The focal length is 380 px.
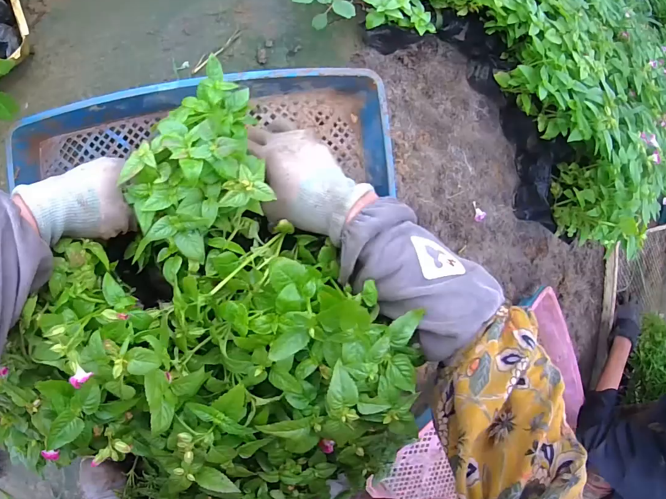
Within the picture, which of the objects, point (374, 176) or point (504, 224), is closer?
point (374, 176)

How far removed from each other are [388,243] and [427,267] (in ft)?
0.121

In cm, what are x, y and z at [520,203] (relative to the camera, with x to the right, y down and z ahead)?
(30.4, -7.4, 54.5)

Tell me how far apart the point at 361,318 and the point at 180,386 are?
13.6 cm

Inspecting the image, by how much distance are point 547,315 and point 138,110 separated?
696 mm

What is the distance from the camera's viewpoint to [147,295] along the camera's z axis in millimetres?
337

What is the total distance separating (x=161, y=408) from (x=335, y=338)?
0.132 meters

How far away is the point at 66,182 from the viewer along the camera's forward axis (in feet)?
0.728

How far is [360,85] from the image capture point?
15.00 inches

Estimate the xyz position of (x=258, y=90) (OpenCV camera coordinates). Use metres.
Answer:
(-0.073, -0.172, 0.375)

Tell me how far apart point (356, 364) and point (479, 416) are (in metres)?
0.097

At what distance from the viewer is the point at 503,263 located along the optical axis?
0.571 meters

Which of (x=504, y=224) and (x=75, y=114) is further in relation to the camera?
(x=504, y=224)

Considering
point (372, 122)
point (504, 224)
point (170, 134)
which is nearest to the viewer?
point (170, 134)

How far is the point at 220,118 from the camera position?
0.270m

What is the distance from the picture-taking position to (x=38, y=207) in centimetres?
19.8

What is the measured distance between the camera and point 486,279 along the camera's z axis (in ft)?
0.955

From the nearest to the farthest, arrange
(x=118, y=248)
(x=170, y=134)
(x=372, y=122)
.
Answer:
(x=170, y=134)
(x=118, y=248)
(x=372, y=122)

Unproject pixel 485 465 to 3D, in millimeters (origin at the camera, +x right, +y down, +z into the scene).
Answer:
(122, 149, 226)

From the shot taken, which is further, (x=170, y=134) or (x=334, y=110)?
(x=334, y=110)

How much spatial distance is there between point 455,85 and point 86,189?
1.666 feet

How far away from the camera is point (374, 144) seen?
40.7 cm

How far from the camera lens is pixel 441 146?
0.511 meters
